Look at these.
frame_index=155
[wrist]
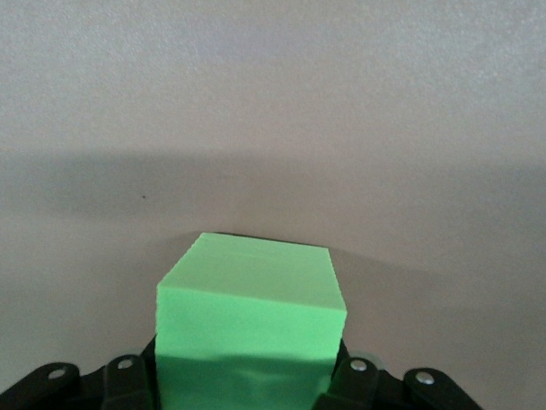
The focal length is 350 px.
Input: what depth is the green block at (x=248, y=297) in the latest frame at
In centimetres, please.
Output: approx. 10.7 cm
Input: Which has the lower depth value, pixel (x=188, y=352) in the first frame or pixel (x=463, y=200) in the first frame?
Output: pixel (x=188, y=352) in the first frame
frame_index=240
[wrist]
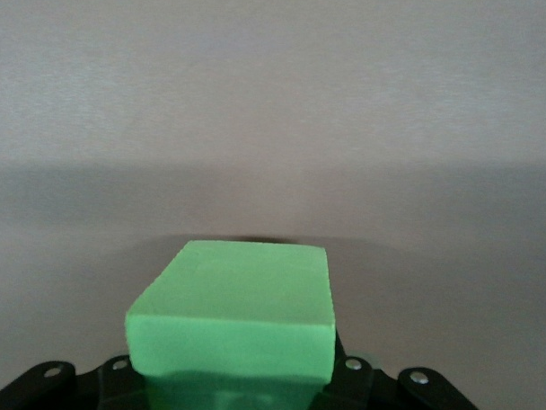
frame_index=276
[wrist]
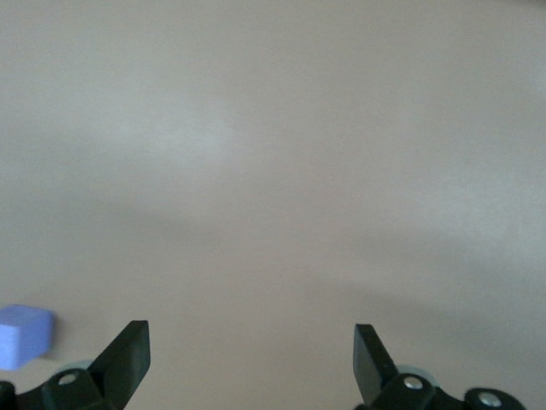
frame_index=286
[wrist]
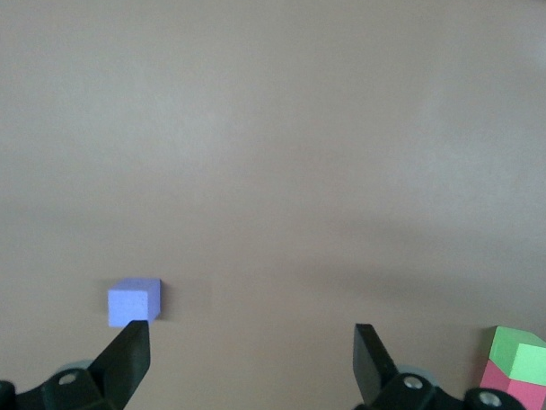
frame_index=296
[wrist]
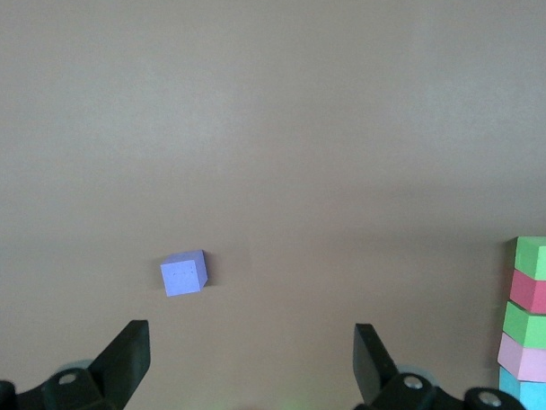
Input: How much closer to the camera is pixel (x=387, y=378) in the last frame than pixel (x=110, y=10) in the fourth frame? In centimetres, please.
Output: 43.1 cm
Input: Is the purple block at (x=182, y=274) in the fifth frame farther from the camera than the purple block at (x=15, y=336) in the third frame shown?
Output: yes
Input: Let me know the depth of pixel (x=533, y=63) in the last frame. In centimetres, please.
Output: approx. 58.0 cm
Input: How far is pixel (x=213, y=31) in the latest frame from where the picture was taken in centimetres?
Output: approx. 59.2 cm
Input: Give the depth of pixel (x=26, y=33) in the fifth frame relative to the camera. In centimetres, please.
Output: approx. 60.4 cm
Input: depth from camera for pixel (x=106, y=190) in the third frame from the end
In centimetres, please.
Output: approx. 47.3 cm
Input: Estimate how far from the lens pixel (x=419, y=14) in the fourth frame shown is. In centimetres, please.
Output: approx. 53.8 cm
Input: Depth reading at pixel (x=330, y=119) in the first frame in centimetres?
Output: approx. 14.9 cm
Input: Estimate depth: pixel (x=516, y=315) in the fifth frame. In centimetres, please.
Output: approx. 62.3 cm
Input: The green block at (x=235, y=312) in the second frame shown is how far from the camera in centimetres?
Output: approx. 9.8 cm
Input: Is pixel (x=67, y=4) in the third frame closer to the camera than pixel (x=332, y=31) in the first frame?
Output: no
